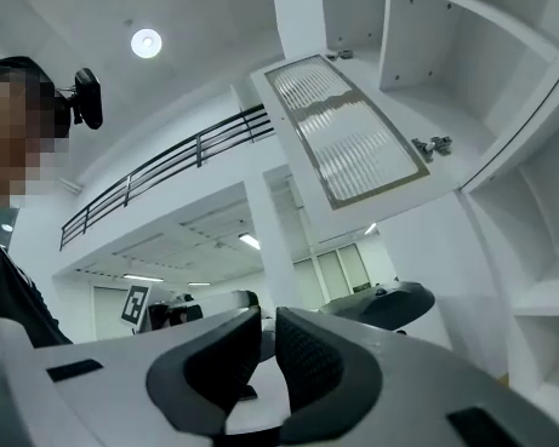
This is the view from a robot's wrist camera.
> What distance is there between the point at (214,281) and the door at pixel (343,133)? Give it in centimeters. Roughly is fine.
647
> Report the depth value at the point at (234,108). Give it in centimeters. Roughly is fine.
296
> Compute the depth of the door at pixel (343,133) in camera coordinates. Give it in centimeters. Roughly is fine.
38
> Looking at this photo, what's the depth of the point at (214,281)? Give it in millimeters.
5952
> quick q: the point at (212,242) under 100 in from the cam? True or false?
false
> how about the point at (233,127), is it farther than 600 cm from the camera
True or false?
false
